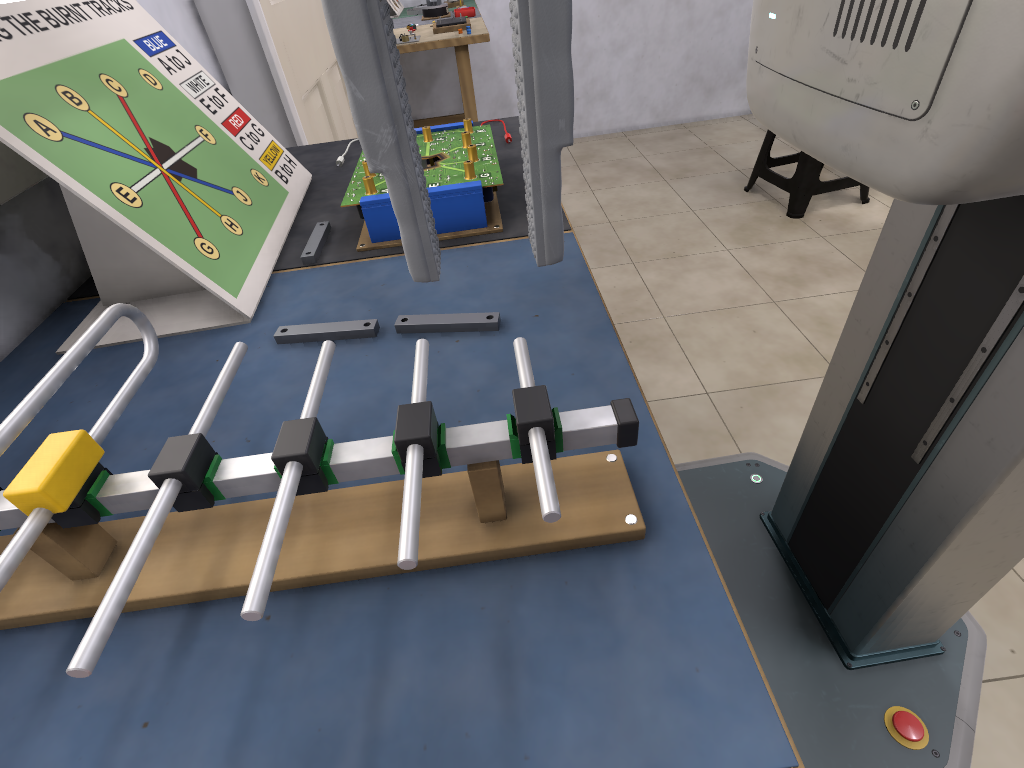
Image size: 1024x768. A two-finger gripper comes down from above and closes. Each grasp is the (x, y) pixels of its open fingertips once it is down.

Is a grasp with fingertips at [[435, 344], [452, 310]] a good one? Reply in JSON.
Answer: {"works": true}

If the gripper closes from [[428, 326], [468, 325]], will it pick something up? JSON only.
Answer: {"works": false, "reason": "too_narrow"}

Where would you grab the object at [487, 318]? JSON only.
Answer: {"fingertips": [[440, 311], [454, 341]]}

